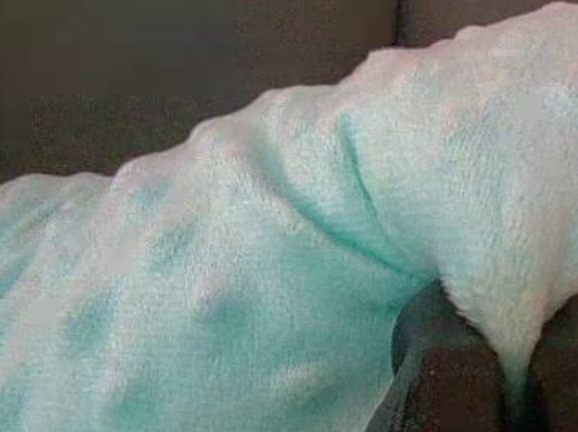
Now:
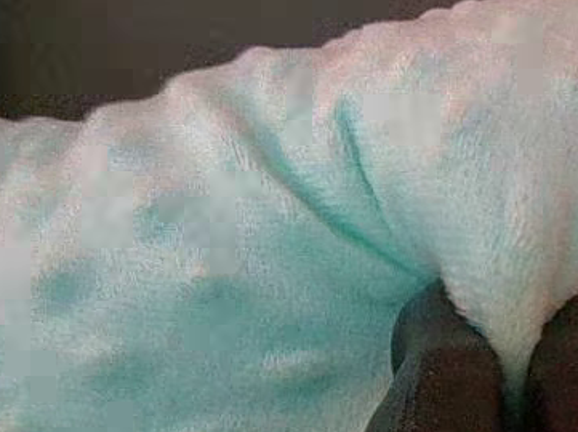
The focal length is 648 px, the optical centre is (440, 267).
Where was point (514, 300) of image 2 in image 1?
moved
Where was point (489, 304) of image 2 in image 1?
moved
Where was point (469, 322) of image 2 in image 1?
on the gripper
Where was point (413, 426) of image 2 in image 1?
on the gripper
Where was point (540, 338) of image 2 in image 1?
on the gripper
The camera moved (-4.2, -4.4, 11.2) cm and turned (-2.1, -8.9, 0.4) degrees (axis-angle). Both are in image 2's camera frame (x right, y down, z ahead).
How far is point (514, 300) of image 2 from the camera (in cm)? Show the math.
In image 1: it moved, so can't triangulate
Estimated depth: about 7.9 cm
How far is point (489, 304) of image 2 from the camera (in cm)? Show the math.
In image 1: it moved, so can't triangulate
Estimated depth: about 8.0 cm
